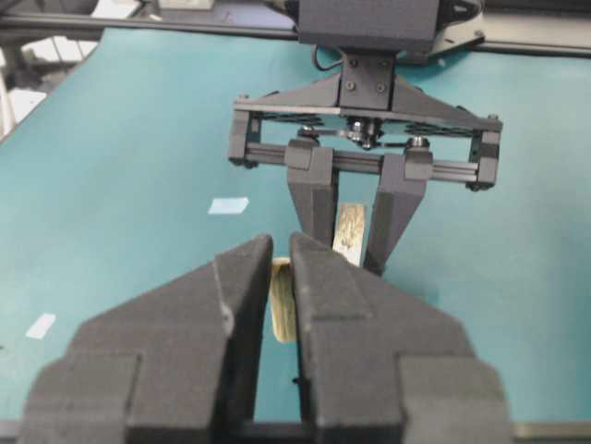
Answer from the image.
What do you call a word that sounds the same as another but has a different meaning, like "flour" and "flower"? It is called a homophone.
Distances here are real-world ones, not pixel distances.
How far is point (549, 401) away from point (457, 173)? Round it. The direct distance between point (549, 401) and point (457, 173) works out to 5 inches.
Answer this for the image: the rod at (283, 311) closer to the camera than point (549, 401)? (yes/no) yes
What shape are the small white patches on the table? They are roughly rectangular.
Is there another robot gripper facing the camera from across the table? Yes, a dark two-fingered gripper is facing the camera.
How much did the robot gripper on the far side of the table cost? The photo can't tell me that.
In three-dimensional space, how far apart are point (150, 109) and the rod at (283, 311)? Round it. Measured point to point, point (150, 109) and the rod at (283, 311) are 17 inches apart.
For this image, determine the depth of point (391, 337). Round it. From where the picture was taken, point (391, 337) is about 3 inches away.
